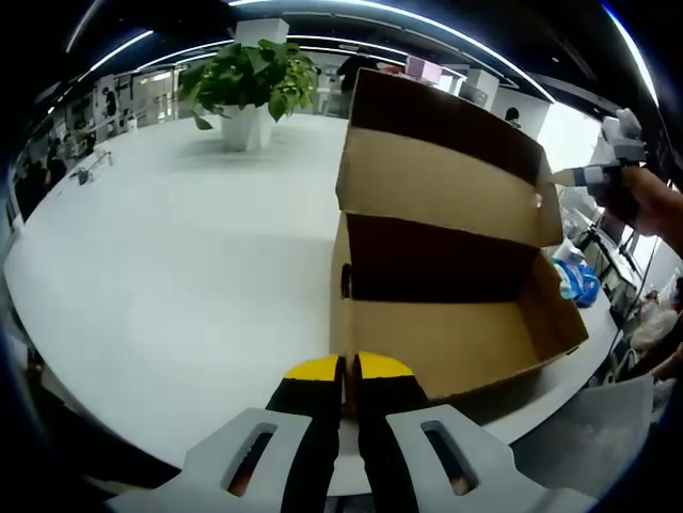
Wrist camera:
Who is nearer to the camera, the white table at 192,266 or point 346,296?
point 346,296
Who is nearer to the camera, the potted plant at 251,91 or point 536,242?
point 536,242
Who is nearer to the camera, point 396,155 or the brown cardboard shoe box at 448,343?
the brown cardboard shoe box at 448,343
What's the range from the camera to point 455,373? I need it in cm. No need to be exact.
18 centimeters
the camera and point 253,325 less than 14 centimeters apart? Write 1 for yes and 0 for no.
0
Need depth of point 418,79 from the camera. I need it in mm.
2429 millimeters
